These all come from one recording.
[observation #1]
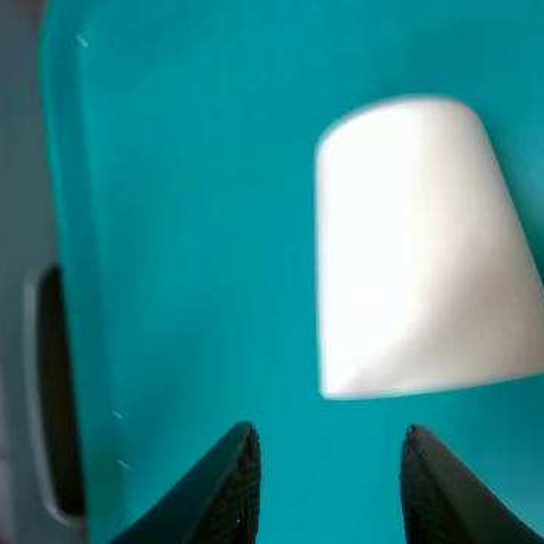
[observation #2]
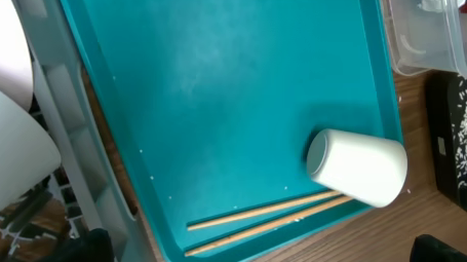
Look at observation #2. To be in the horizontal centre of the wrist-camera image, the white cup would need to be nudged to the left.
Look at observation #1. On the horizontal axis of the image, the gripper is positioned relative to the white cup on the left.
